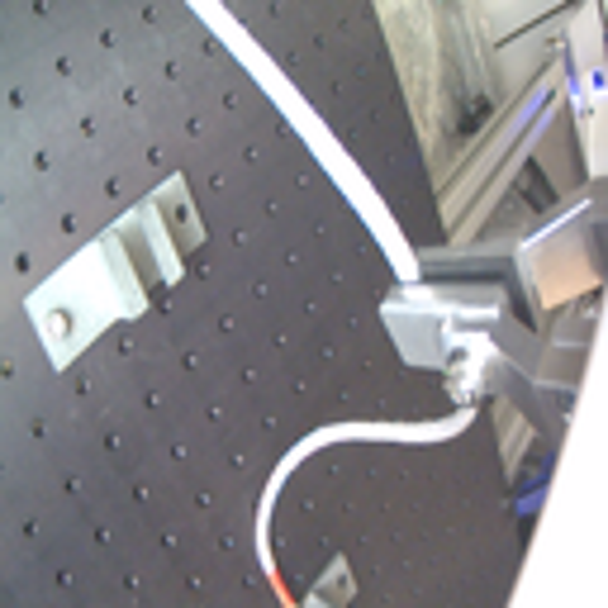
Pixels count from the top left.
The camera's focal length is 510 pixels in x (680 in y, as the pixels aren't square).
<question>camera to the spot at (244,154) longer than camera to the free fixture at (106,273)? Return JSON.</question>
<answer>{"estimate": true}</answer>
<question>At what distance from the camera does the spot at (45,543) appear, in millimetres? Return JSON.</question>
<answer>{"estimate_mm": 199}</answer>
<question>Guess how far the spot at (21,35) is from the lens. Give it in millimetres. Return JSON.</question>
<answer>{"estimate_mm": 191}</answer>
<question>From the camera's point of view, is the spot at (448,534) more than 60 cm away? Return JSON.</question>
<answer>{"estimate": false}</answer>
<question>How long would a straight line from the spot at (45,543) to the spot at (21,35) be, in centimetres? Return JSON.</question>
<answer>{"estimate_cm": 17}</answer>
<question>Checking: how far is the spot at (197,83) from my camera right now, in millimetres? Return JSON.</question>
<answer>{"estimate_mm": 244}</answer>
